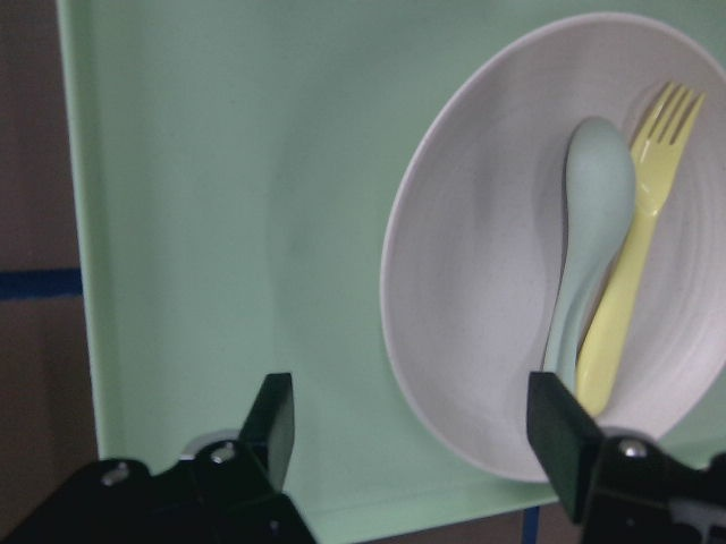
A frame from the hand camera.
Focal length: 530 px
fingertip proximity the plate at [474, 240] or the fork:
the plate
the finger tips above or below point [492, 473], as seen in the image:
above
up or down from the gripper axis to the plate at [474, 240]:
up
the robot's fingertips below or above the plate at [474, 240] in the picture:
below
